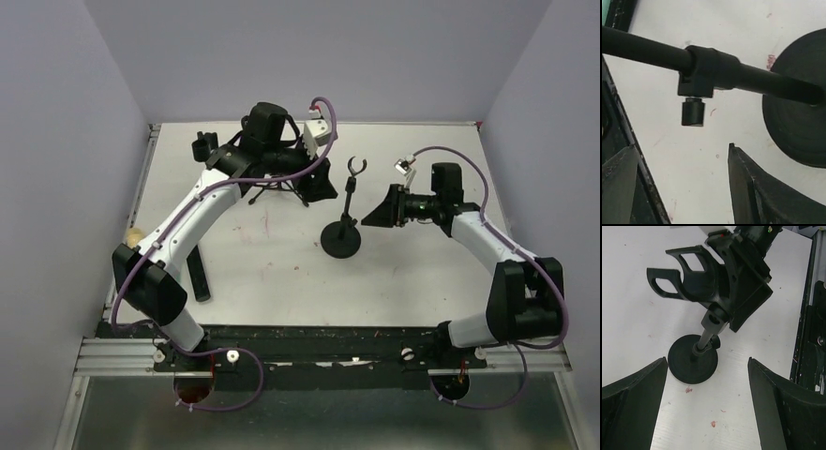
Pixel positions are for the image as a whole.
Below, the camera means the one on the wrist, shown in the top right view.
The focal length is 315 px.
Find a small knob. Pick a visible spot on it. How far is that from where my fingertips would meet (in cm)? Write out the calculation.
Where the fingertips would meet: at (682, 153), depth ≈ 14.9 cm
Small knob: at (693, 112), depth ≈ 16.8 cm
Forward = object depth - fingertip depth = 16.8 - 14.9 = 1.9 cm
Right of the fingertips ≈ 0.5 cm
Down from the fingertips ≈ -2.0 cm
Distance = sqrt(forward^2 + right^2 + down^2) = sqrt(1.9^2 + 0.5^2 + (-2.0)^2) = 2.8 cm
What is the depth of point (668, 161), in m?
0.42
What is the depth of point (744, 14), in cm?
34.7
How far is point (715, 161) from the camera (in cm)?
35.3
